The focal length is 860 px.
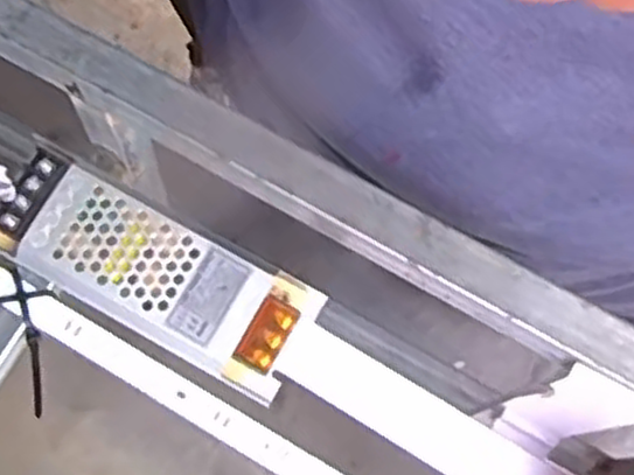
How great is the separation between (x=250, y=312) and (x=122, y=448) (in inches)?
6.48

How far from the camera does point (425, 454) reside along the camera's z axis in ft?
1.274

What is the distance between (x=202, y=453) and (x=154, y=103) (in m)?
0.237

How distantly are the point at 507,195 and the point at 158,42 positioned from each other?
3.813 ft

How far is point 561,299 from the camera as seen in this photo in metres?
0.302

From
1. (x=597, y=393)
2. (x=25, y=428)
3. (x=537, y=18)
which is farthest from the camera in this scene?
(x=25, y=428)

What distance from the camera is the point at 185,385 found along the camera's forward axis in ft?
1.244

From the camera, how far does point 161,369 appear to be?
380 mm

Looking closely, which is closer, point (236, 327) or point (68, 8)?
point (236, 327)

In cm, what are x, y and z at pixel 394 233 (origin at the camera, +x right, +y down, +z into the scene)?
(2.7, -0.1, 30.7)

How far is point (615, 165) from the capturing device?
27.9 cm

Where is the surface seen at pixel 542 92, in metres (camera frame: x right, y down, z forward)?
(0.067, -0.043, 0.262)

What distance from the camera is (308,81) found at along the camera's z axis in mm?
314

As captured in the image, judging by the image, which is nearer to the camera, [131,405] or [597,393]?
[597,393]

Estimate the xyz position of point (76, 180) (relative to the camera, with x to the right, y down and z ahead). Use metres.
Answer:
(-0.104, -0.025, 0.366)

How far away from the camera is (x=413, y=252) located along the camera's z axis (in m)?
0.307

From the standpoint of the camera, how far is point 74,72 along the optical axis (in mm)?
317

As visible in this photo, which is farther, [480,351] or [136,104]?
[480,351]

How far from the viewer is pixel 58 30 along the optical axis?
12.57 inches

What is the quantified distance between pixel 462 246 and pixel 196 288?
4.63 inches

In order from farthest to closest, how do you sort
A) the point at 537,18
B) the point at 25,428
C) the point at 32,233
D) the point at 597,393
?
the point at 25,428, the point at 32,233, the point at 597,393, the point at 537,18

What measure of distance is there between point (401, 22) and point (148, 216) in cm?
15.1

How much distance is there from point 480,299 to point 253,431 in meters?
0.131
